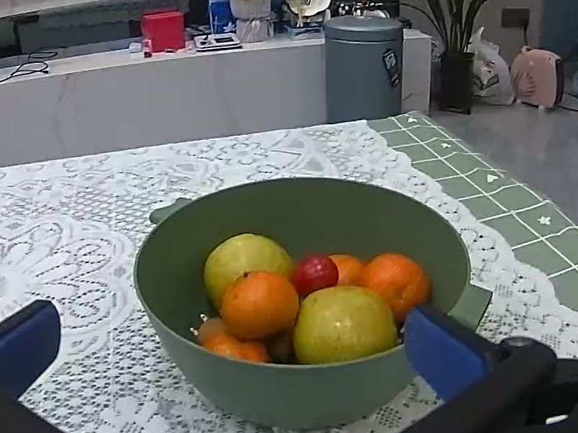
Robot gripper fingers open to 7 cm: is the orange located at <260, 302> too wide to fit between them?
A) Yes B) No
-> B
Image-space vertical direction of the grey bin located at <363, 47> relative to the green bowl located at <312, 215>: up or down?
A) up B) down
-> A
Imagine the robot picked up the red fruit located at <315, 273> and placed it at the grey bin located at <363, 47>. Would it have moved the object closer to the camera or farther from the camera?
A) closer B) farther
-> B
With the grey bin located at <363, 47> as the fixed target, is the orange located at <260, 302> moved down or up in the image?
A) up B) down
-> A
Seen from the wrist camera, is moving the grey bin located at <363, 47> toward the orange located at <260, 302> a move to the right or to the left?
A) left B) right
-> A
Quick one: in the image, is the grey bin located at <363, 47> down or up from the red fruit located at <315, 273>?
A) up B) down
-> A
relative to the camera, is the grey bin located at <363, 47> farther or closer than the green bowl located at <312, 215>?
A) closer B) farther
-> B
